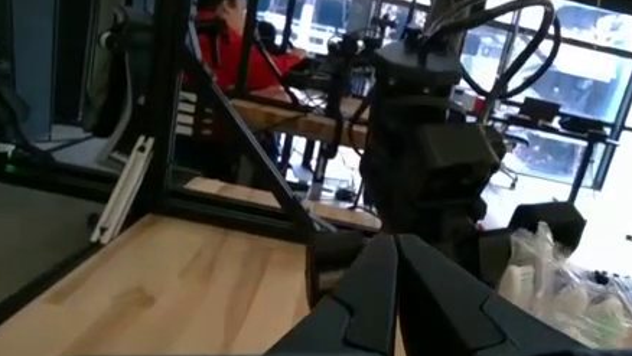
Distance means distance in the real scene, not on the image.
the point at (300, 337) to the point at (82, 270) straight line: 505 millimetres.
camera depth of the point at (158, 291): 490 millimetres.
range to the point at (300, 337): 63 millimetres.
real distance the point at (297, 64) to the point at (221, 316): 1411 millimetres.
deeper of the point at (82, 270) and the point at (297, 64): The point at (297, 64).
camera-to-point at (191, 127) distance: 1738 millimetres.
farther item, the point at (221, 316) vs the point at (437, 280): The point at (221, 316).
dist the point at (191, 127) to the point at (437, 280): 1735 millimetres.
